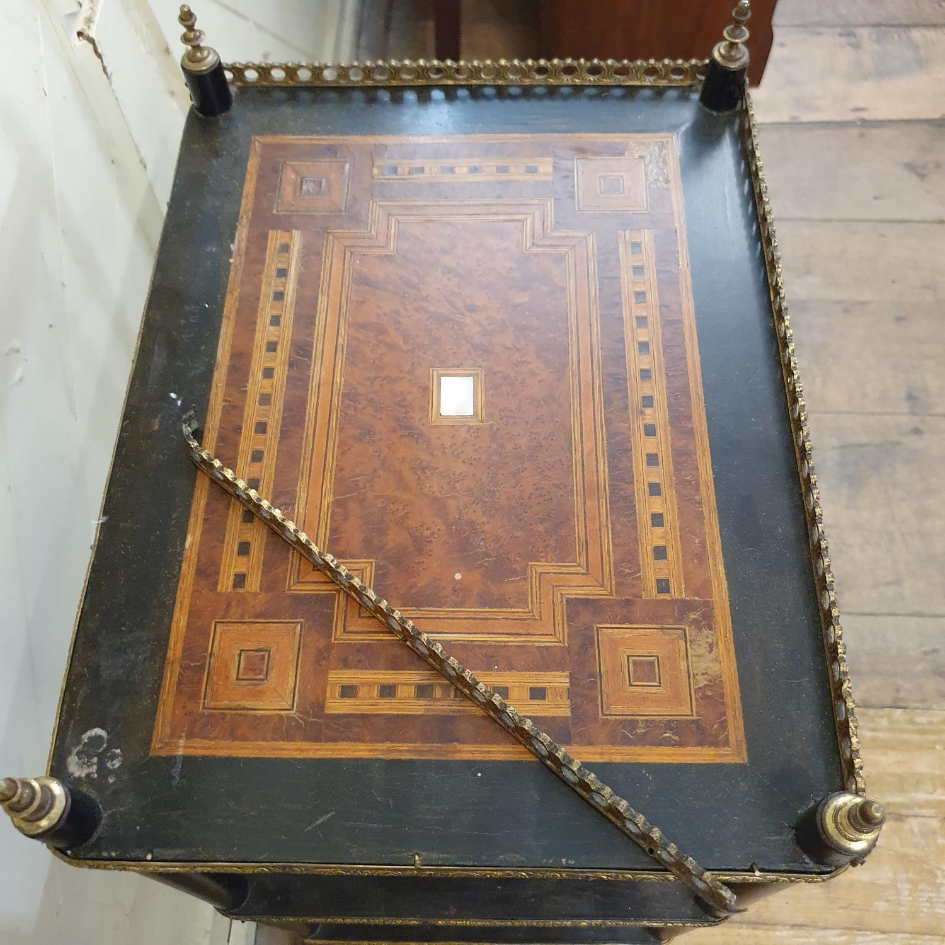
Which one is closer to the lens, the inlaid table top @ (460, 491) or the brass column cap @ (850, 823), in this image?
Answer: Going with the brass column cap.
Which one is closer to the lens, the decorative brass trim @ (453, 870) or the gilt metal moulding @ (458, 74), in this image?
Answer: Going with the decorative brass trim.
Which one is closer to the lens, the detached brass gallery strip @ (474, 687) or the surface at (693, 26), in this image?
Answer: Going with the detached brass gallery strip @ (474, 687).
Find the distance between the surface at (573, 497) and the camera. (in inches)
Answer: 28.5 in from the camera.
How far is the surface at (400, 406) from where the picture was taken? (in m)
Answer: 0.752 m.
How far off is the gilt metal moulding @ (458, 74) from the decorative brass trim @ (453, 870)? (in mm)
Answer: roughly 514 mm
